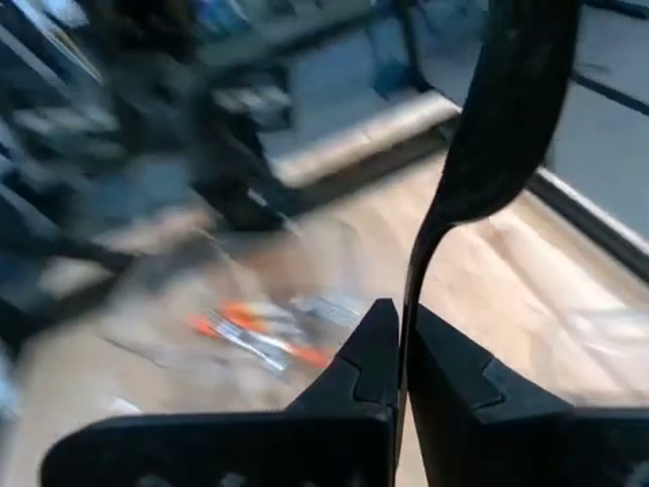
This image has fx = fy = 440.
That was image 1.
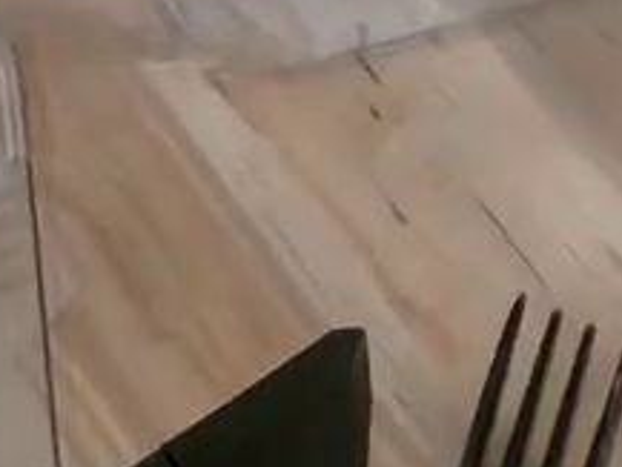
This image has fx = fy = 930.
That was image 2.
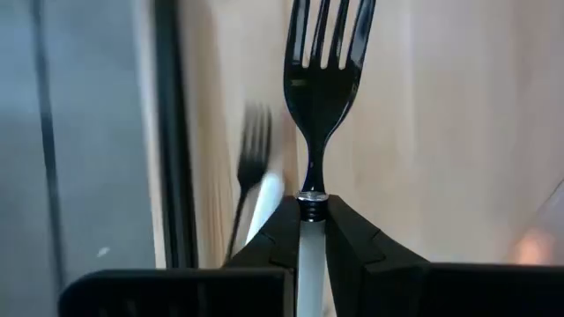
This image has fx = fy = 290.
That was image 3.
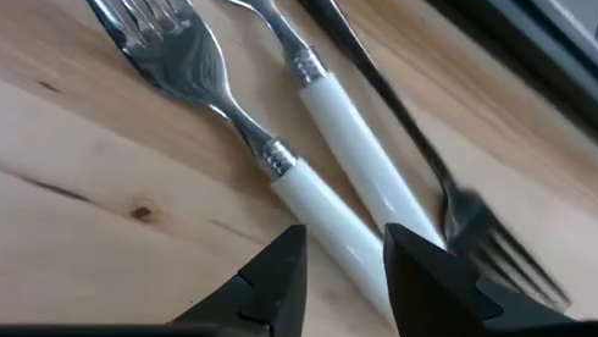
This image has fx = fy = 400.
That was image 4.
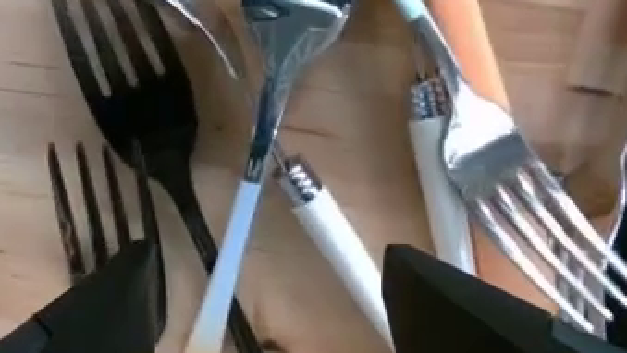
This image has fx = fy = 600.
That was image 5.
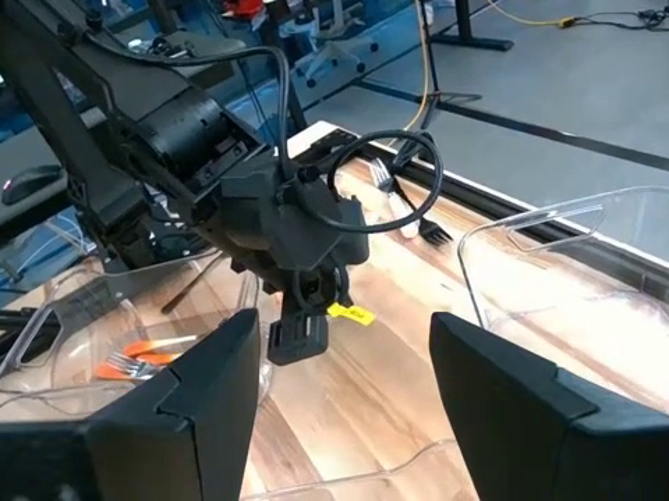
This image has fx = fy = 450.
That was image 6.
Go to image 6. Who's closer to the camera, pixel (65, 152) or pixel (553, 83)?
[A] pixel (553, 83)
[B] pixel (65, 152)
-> [B] pixel (65, 152)
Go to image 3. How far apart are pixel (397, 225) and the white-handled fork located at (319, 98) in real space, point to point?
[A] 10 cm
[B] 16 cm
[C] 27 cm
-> [B] 16 cm
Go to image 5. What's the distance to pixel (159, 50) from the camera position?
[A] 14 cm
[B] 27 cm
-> [A] 14 cm
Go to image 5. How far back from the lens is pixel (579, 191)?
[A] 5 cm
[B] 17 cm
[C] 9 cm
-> [B] 17 cm
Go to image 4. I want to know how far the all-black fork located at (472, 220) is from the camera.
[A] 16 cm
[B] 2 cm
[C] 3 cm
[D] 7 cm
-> [A] 16 cm
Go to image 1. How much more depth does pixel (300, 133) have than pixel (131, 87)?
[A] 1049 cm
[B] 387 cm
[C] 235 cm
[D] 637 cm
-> [C] 235 cm
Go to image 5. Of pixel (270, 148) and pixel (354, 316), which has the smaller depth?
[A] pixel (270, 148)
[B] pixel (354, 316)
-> [A] pixel (270, 148)
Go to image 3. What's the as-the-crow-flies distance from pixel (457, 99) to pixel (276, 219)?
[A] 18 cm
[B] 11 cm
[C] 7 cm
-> [A] 18 cm
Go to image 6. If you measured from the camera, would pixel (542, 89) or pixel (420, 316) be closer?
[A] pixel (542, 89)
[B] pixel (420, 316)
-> [B] pixel (420, 316)
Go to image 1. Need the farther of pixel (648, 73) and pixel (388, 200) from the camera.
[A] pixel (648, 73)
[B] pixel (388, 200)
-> [A] pixel (648, 73)
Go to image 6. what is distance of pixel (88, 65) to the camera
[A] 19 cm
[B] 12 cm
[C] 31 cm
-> [C] 31 cm
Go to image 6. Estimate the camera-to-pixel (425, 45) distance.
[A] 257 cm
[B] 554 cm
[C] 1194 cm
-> [A] 257 cm
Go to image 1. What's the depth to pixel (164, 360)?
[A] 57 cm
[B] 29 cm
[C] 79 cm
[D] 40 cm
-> [A] 57 cm
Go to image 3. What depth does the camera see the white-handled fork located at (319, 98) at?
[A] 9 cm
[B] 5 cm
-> [A] 9 cm
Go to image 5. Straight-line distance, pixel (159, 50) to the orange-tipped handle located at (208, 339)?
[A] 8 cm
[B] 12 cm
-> [A] 8 cm
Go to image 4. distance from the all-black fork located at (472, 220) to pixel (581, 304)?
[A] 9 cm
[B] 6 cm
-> [A] 9 cm
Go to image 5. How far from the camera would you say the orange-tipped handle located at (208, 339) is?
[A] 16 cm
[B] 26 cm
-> [A] 16 cm
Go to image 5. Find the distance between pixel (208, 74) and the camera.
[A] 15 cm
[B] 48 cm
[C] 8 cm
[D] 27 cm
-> [A] 15 cm
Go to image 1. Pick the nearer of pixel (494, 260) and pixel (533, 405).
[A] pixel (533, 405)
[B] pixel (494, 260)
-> [A] pixel (533, 405)
